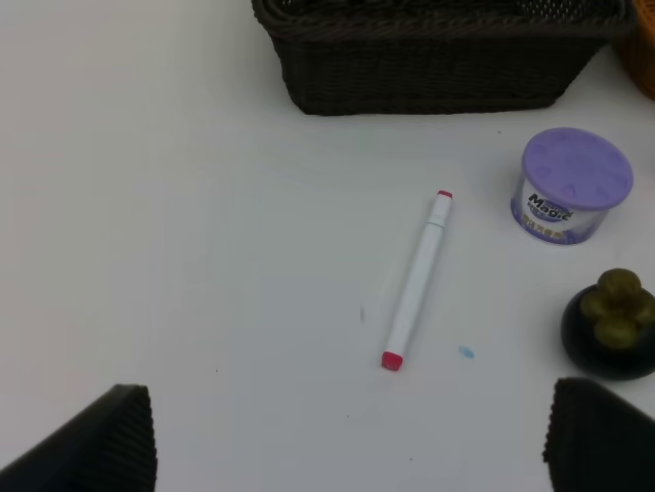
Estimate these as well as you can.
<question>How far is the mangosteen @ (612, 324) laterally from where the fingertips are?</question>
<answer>0.209 m right</answer>
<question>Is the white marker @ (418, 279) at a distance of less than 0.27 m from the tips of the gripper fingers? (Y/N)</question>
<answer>N</answer>
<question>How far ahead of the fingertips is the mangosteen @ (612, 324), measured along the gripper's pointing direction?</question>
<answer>0.309 m</answer>
